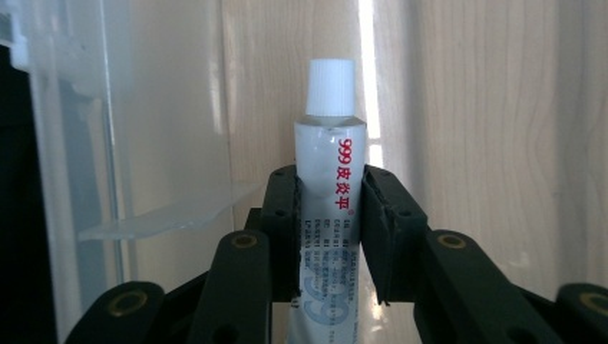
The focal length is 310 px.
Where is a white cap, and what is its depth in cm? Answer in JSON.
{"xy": [331, 72], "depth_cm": 9.1}
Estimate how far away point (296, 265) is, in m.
0.079
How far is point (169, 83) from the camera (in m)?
0.152
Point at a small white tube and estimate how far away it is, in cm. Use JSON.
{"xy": [330, 131], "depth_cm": 8.8}
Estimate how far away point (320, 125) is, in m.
0.090
